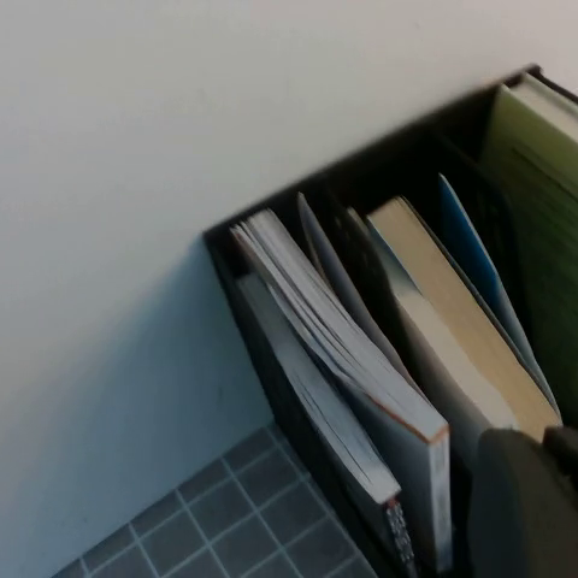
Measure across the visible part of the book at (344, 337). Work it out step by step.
True size ≈ 21.0 cm
Endpoints: (272, 213), (449, 518)
Apparent size = √((449 - 272)² + (518 - 213)²) = 353 px
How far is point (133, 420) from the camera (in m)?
0.552
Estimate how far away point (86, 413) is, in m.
0.516
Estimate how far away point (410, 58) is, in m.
0.447
